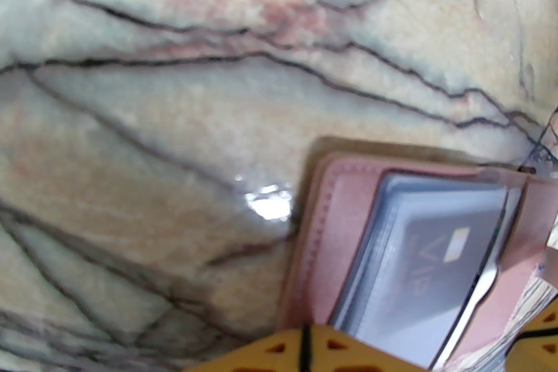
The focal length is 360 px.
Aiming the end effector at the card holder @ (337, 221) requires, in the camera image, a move up.
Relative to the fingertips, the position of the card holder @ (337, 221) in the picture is higher.
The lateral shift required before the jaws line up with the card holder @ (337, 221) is 1.2 cm to the right.
